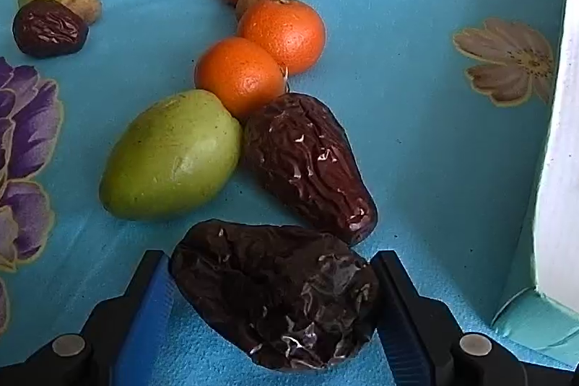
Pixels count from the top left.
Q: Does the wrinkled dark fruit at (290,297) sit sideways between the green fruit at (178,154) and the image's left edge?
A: No
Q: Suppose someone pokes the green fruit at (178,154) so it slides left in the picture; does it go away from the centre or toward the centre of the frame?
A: Away from the centre
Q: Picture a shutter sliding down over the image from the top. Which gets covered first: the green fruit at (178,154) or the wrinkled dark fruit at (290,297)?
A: The green fruit
